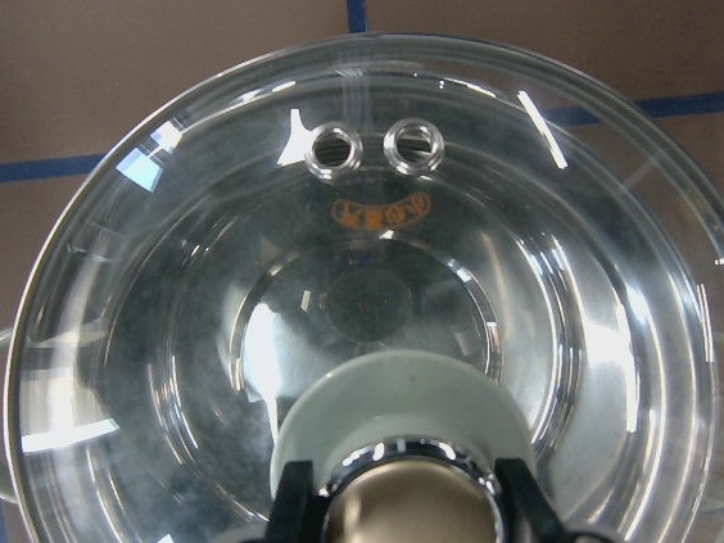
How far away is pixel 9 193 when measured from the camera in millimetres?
323

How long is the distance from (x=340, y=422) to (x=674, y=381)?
0.401 ft

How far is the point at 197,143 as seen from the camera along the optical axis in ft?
0.589

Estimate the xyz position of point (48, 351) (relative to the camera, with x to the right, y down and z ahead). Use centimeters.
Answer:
(-9.8, 2.5, 18.6)

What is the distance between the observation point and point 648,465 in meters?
0.208

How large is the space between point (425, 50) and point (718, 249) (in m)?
0.105

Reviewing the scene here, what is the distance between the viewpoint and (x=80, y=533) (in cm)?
19.6

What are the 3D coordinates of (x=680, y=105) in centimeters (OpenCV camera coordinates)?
(17.1, -8.9, 31.7)

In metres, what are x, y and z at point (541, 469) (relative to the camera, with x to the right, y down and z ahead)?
(0.072, 0.080, 0.240)

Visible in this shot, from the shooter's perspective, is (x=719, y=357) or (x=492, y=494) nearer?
(x=492, y=494)

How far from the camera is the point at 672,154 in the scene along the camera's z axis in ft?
0.562

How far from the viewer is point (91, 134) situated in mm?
319

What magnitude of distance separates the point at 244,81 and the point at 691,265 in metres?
0.146

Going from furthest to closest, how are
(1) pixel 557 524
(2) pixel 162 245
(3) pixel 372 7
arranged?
(3) pixel 372 7 > (2) pixel 162 245 > (1) pixel 557 524

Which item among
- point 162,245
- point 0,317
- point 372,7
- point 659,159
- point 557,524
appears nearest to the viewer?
point 557,524

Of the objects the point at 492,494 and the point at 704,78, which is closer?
the point at 492,494

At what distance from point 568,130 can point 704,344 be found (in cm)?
8.1

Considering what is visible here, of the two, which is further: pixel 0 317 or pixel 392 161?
pixel 0 317

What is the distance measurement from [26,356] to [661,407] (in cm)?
20.7

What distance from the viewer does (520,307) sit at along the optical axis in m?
0.261

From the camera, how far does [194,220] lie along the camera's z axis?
203 millimetres

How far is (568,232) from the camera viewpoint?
0.206 meters

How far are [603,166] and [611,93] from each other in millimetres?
24
